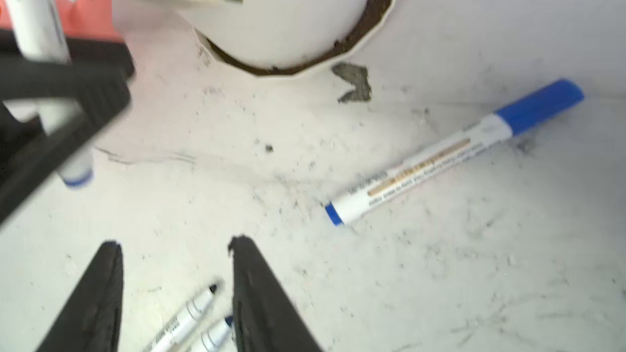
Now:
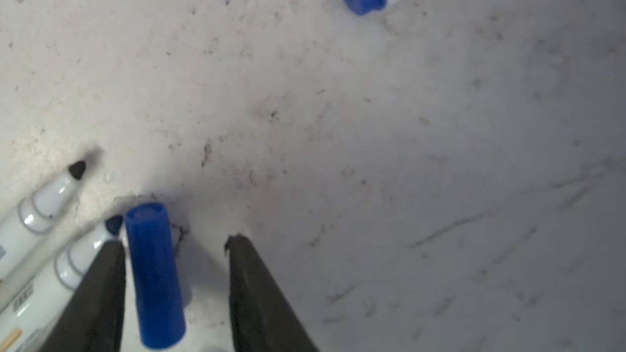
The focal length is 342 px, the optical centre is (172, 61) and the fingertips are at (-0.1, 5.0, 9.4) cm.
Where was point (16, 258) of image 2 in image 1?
[185, 331]
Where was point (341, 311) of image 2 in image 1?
out of view
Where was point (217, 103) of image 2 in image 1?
[278, 262]
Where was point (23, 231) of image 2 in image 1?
[189, 316]
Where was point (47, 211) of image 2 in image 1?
[199, 308]
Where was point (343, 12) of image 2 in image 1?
[331, 222]
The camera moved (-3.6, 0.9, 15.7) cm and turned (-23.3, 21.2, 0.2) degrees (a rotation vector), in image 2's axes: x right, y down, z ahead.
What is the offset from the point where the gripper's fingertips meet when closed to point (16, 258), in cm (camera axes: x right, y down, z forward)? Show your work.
In image 1: (185, 331)
Lens distortion: small, but non-square pixels can throw off triangulation
Depth by eye: about 10.6 cm
Right of the camera: about -4.8 cm
Down from the camera: about 5.7 cm
From the fingertips = (right, down, depth) - fingertips = (-4.8, 5.7, 10.6) - (-0.1, 5.0, 9.4) = (-4.7, 0.7, 1.2) cm
Between the fingers? maybe
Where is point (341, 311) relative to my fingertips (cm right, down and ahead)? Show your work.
In image 1: out of view, so can't triangulate
Depth by eye: about 9.8 cm
Right of the camera: about 4.9 cm
Down from the camera: about 6.7 cm
From the fingertips = (right, down, depth) - fingertips = (4.9, 6.7, 9.8) - (-0.1, 5.0, 9.4) = (5.0, 1.7, 0.4) cm
Between the fingers? maybe
